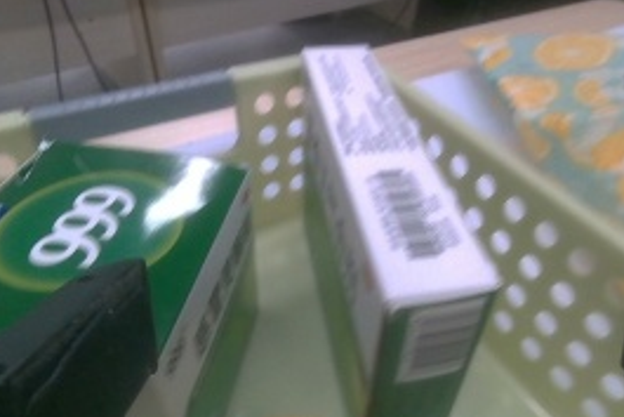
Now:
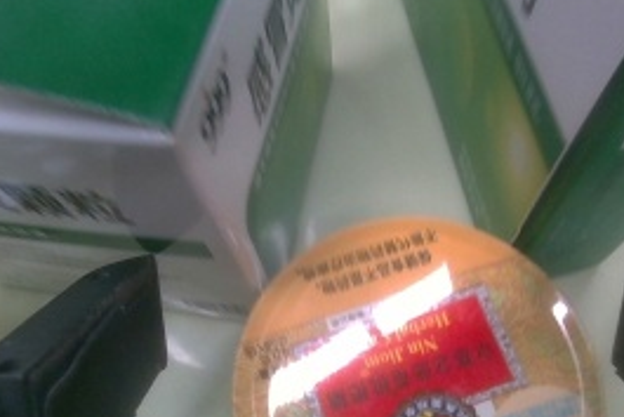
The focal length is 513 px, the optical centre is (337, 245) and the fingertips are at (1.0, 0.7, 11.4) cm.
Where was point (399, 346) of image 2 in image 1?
out of view
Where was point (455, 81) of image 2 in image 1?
[334, 325]
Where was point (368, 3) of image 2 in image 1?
[289, 262]
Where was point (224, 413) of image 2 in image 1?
out of view
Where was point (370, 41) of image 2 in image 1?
[289, 288]
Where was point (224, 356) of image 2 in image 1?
out of view
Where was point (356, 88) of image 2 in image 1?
[276, 322]
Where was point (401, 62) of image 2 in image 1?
[308, 304]
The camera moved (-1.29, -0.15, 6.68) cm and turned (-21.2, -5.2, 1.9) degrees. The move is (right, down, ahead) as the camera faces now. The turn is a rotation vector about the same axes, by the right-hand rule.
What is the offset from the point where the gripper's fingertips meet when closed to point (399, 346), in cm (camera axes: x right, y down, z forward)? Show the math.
Match in image 1: out of view, so can't triangulate
Depth by eye ≈ 10.0 cm
Right of the camera = (x − centre x) × depth ÷ focal length = (399 − 337) × 10.0 ÷ 513 = 1.2 cm
Down from the camera = (y − centre y) × depth ÷ focal length = (346 − 245) × 10.0 ÷ 513 = 2.0 cm
Offset = (right, down, depth) − fingertips = (1.2, 2.0, 10.0) − (1.0, 0.7, 11.4) = (0.2, 1.3, -1.4) cm
Between the fingers? yes
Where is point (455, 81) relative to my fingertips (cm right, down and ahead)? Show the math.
Match in image 1: (334, 325)
Lens distortion: small
Corrected for the turn = (334, 325) rotated by (21.2, 5.2, -1.9) degrees = (381, 132)
Shift in x = 381 − 455 = -74 px
Pixels from centre = 381 − 337 = 44 px
Depth = (focal length × move right − pixels from centre × move ahead) ÷ shift = (513 × (-1.29) − 44 × 6.68) ÷ (-74) = (-661.77 − 293.92) ÷ (-74) = -955.69 ÷ (-74) = 12.9 cm
Right of the camera = (x − centre x) × depth ÷ focal length = (455 − 337) × 12.9 ÷ 513 = 3.0 cm
Down from the camera = (y − centre y) × depth ÷ focal length = (81 − 245) × 12.9 ÷ 513 = -4.1 cm
Offset = (right, down, depth) − fingertips = (3.0, -4.1, 12.9) − (1.0, 0.7, 11.4) = (2.0, -4.8, 1.5) cm
Between the fingers? no
